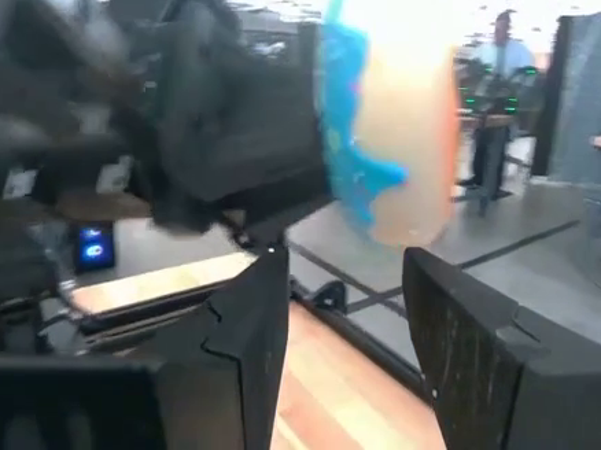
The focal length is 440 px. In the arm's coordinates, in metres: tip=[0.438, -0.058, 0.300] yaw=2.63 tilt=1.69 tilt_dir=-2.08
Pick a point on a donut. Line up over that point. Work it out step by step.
Donut: at (389, 120)
Where the gripper would land: (344, 279)
Error right in the picture ≈ 0.007 m
Error up in the picture ≈ -0.008 m (as if seen from straight overhead; perspective puts the point's pixel above the landing spot)
Picture right, in the arm's axes = (cos(yaw), sin(yaw)) = (cos(2.63), sin(2.63)) = (-0.872, 0.490)
Picture up, in the arm's axes = (-sin(yaw), cos(yaw)) = (-0.490, -0.872)
Move = error right * picture right + error up * picture up = 0.007 * (-0.872, 0.490) + (-0.008) * (-0.490, -0.872) = (-0.002, 0.010) m
Goal = tip + move = (0.438, -0.058) + (-0.002, 0.010) = (0.436, -0.048) m
Distance to move = sqrt((-0.002)^2 + 0.010^2) = 0.010 m
Lined up already (within 0.02 m)? 0.010 < 0.02, so yes
